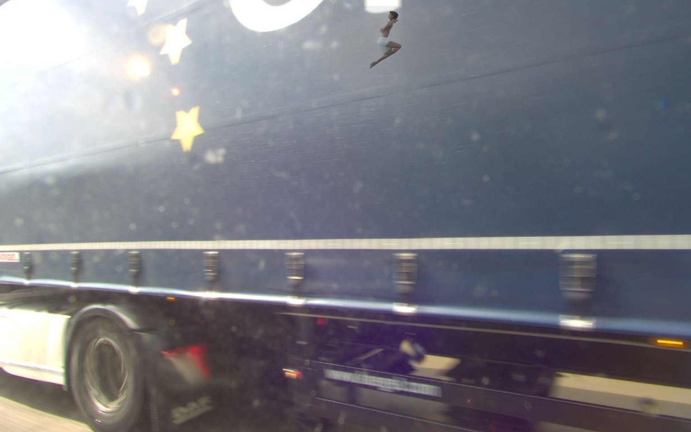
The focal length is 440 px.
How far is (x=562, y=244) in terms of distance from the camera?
1.78 metres

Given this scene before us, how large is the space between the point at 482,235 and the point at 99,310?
11.0 feet

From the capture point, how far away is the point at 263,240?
250 cm

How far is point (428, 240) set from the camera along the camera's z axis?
6.62ft

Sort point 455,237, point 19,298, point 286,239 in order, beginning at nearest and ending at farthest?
1. point 455,237
2. point 286,239
3. point 19,298

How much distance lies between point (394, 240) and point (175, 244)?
5.39 ft

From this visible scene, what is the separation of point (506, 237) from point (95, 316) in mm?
3317

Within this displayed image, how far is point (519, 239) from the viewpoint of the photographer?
185 centimetres

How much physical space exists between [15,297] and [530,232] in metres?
5.46

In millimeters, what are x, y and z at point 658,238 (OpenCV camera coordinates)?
(1120, 82, 1645)

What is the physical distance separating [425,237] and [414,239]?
0.05 meters

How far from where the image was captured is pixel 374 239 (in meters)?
2.13

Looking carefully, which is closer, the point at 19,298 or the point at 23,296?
the point at 19,298

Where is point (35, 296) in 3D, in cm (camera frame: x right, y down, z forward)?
(-363, 90, 492)

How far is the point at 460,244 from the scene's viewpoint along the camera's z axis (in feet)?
6.43

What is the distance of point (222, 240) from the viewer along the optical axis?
8.93 feet

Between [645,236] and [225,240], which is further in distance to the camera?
[225,240]

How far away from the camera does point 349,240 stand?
7.17 ft

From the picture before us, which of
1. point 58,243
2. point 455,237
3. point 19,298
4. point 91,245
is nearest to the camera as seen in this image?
point 455,237

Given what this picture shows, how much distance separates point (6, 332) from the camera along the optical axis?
4069mm

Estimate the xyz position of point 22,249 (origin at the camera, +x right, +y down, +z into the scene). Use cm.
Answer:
(-307, 30, 401)

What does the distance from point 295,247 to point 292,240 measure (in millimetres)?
58

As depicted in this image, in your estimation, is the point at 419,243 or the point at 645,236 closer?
the point at 645,236
